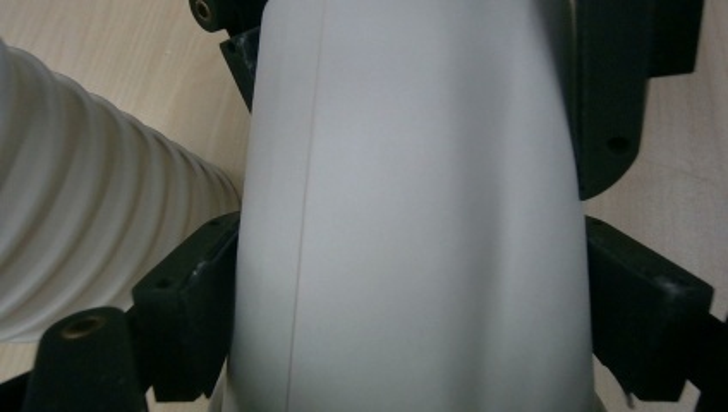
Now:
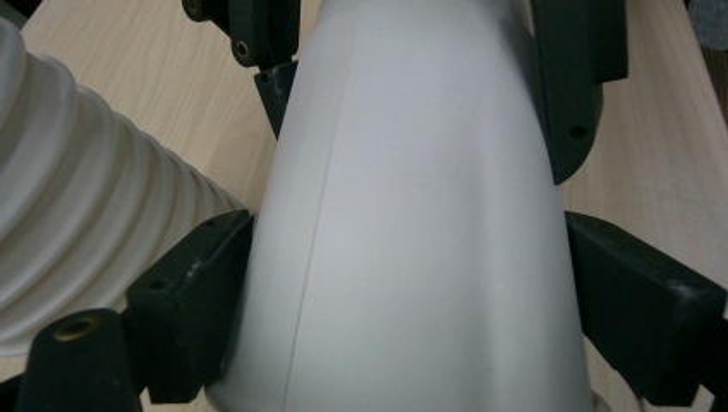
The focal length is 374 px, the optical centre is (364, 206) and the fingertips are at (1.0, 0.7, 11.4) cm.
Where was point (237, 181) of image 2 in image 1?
[202, 132]
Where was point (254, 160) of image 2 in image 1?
[221, 109]
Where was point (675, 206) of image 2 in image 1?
[688, 187]
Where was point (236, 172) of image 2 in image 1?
[200, 122]
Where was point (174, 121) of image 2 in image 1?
[129, 58]
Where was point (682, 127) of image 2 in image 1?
[709, 94]
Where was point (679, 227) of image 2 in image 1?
[689, 211]
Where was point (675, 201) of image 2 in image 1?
[689, 181]
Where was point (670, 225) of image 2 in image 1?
[680, 208]
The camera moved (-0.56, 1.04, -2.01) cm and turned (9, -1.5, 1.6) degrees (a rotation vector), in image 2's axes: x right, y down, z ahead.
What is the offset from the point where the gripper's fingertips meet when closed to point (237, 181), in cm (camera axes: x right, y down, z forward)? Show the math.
Match in image 1: (202, 132)
Lens distortion: small
Corrected for the turn = (202, 132) rotated by (-9, 1.5, -1.6) degrees = (215, 196)
Disparity in x = 215 − 237 = -22 px
Pixels from centre = 215 − 364 = -149 px
Depth = (focal length × move right − pixels from centre × move ahead) / disparity = (374 × (-0.56) − (-149) × (-2.01)) / (-22) = (-209.44 − 299.49) / (-22) = -508.93 / (-22) = 23.1 cm
Right of the camera = (x − centre x) × depth / focal length = (237 − 364) × 23.1 / 374 = -7.8 cm
Down from the camera = (y − centre y) × depth / focal length = (181 − 206) × 23.1 / 374 = -1.5 cm
Offset = (right, down, depth) − fingertips = (-7.8, -1.5, 23.1) − (1.0, 0.7, 11.4) = (-8.8, -2.2, 11.7) cm
Between the fingers? no
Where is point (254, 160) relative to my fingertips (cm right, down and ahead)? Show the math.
Match in image 1: (221, 109)
Lens distortion: small
Corrected for the turn = (221, 109) rotated by (-9, 1.5, -1.6) degrees = (234, 174)
Disparity in x = 234 − 254 = -20 px
Pixels from centre = 234 − 364 = -130 px
Depth = (focal length × move right − pixels from centre × move ahead) / disparity = (374 × (-0.56) − (-130) × (-2.01)) / (-20) = (-209.44 − 261.3) / (-20) = -470.74 / (-20) = 23.5 cm
Right of the camera = (x − centre x) × depth / focal length = (254 − 364) × 23.5 / 374 = -6.9 cm
Down from the camera = (y − centre y) × depth / focal length = (160 − 206) × 23.5 / 374 = -2.9 cm
Offset = (right, down, depth) − fingertips = (-6.9, -2.9, 23.5) − (1.0, 0.7, 11.4) = (-7.9, -3.6, 12.1) cm
Between the fingers? no
